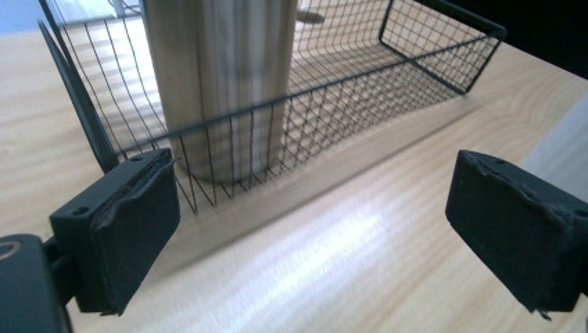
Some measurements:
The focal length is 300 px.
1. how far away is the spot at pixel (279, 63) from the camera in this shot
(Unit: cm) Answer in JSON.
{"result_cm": 18.3}
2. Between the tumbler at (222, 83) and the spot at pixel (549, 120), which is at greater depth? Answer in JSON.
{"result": "spot at pixel (549, 120)"}
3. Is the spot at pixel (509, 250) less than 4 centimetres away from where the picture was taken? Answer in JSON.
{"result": false}
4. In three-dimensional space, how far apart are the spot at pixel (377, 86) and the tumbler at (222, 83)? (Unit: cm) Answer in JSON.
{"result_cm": 22.7}
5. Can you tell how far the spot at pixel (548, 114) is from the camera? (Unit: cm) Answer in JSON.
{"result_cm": 34.7}
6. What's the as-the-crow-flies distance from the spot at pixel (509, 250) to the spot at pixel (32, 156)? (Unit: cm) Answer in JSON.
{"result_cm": 29.3}
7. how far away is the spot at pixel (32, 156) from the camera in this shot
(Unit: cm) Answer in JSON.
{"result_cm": 22.5}
